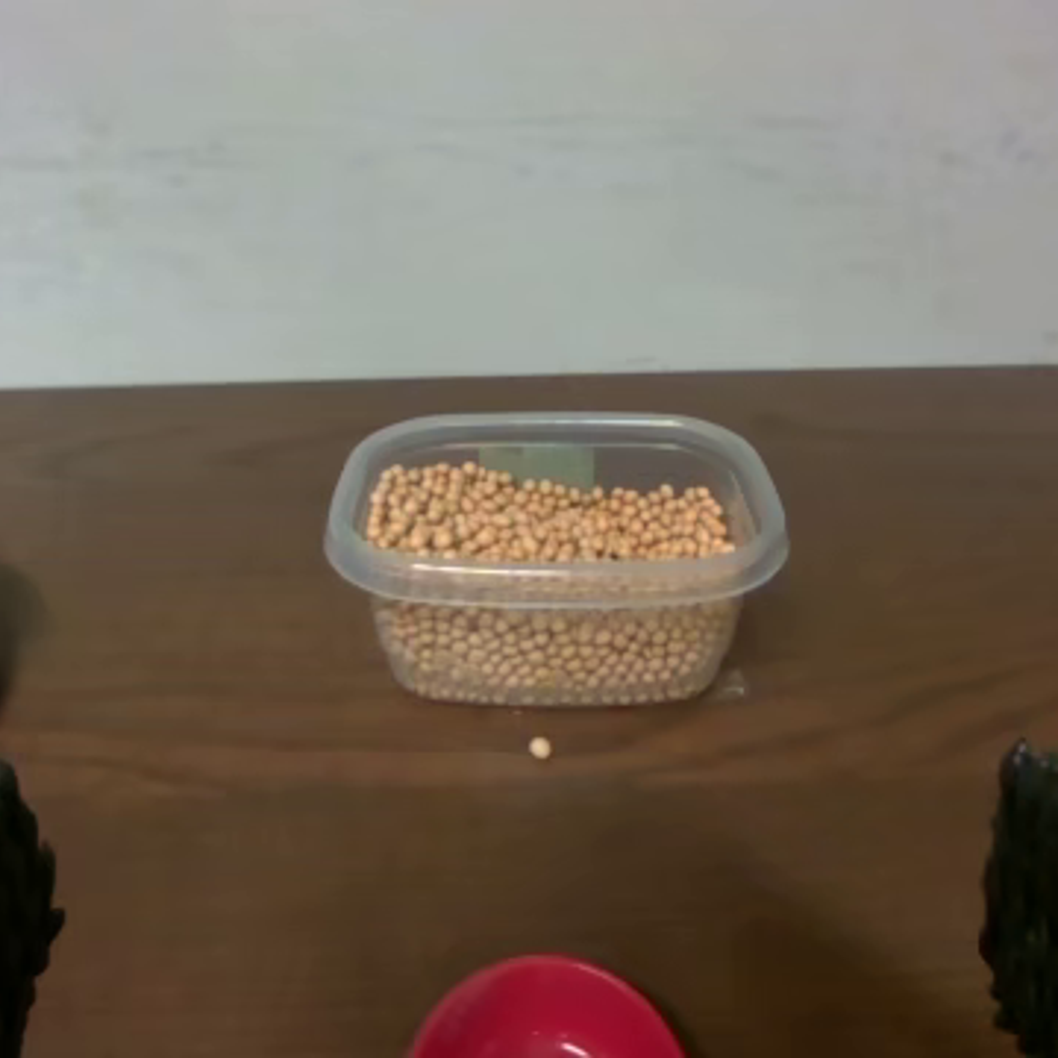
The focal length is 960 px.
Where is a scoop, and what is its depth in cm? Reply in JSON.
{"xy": [539, 1009], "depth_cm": 22.4}
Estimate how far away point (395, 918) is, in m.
0.278
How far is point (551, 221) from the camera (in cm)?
57.4
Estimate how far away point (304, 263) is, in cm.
57.9
